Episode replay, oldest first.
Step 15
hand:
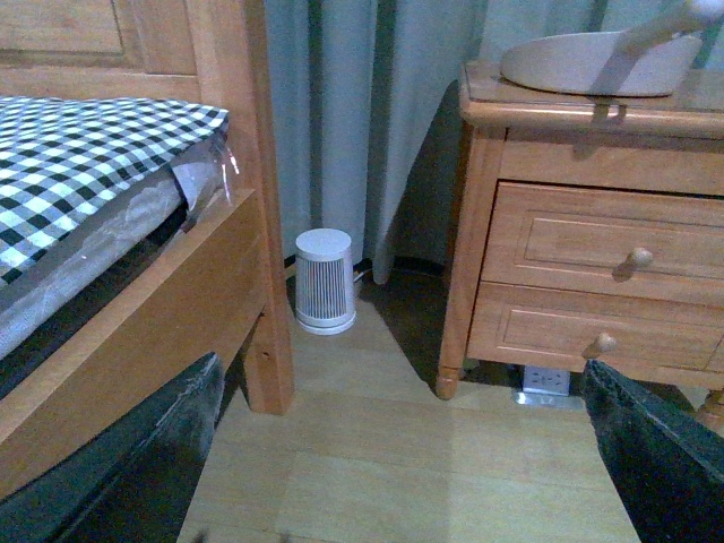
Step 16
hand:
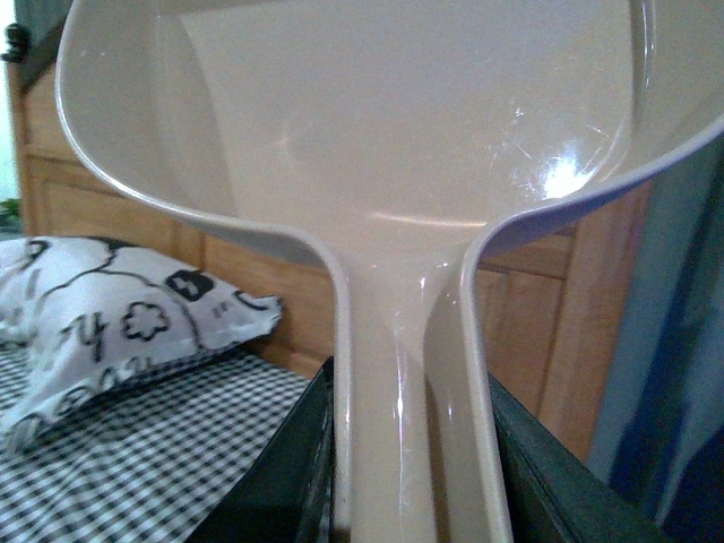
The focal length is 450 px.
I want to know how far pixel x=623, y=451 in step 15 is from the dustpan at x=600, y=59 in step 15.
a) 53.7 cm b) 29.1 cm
a
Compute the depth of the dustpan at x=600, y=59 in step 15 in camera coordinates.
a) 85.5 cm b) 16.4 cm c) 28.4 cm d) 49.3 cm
d
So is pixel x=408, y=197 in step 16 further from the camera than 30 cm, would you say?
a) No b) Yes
a
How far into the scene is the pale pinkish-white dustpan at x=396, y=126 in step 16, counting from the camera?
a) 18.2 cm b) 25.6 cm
a
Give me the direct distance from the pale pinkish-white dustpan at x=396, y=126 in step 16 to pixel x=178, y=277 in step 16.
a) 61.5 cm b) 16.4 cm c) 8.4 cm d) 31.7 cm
a
